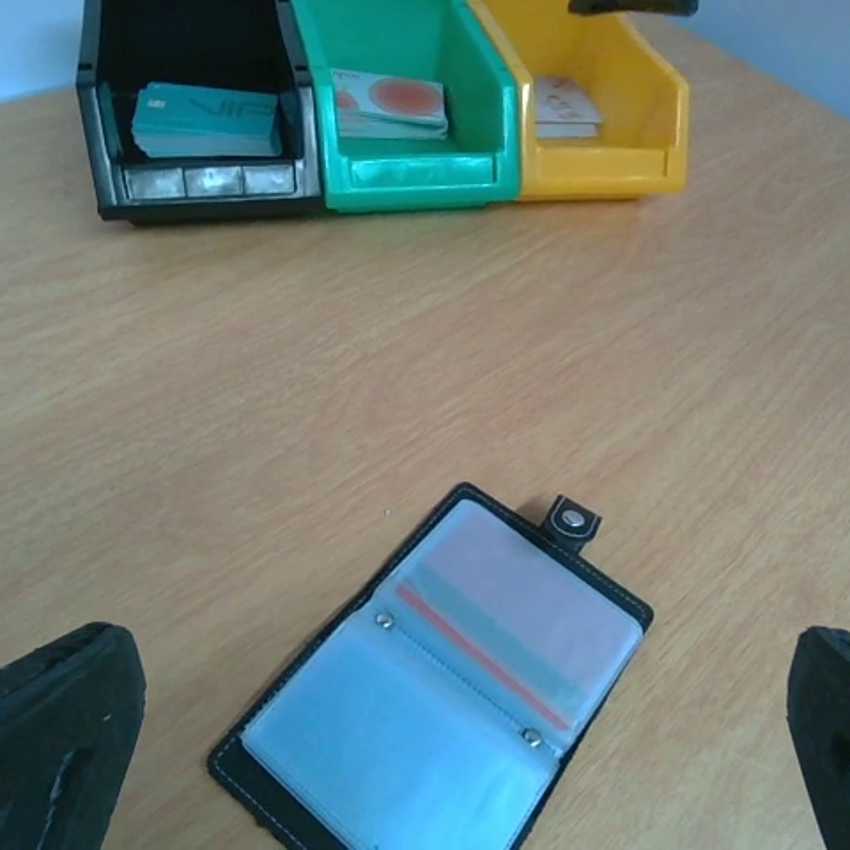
In the plane perpendicular to the gripper's axis, the tool must move to align with the black cover at (239, 774) by seventy-nine millimetres to the left and one hundred forty-three millimetres down.
In the gripper's forward direction, the gap from the tips to the black cover at (239, 774) measures eighty-nine millimetres.
